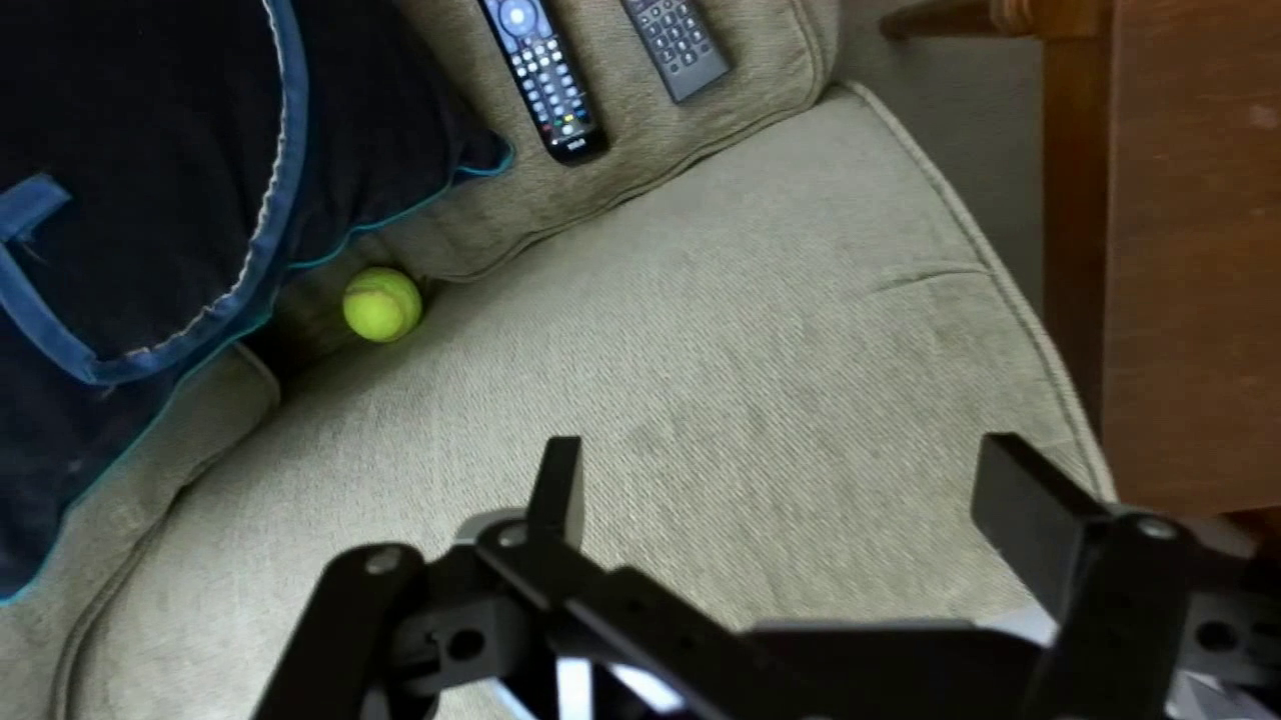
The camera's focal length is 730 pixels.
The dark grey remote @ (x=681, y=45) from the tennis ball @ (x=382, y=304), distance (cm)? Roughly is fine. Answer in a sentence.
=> From the dark grey remote @ (x=681, y=45) to the tennis ball @ (x=382, y=304) it is 32 centimetres.
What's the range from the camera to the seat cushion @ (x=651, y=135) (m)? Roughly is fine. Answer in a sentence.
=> The seat cushion @ (x=651, y=135) lies at roughly 0.58 metres from the camera.
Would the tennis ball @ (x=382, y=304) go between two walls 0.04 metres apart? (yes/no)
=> no
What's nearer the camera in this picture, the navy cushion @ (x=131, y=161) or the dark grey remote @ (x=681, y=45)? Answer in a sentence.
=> The navy cushion @ (x=131, y=161) and the dark grey remote @ (x=681, y=45) differ in depth, and the closer of them is the navy cushion.
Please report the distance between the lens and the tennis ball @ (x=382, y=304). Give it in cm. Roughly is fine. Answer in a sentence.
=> From the viewpoint of this photo, the tennis ball @ (x=382, y=304) is 62 centimetres away.
